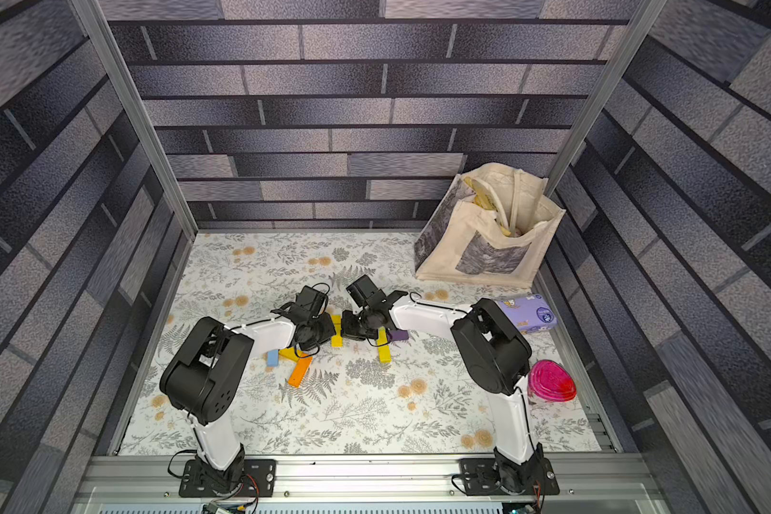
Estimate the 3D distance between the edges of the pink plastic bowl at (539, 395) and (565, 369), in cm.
8.9
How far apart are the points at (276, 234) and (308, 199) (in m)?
0.172
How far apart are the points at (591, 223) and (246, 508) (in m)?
1.092
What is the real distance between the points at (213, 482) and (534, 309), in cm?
88.9
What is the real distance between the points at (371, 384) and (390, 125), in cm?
71.0
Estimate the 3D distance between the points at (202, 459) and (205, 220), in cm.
82.9
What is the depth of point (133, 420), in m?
0.839
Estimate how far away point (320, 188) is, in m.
1.141
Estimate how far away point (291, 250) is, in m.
1.186
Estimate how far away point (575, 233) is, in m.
1.001
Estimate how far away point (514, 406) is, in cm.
58.1
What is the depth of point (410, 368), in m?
0.921
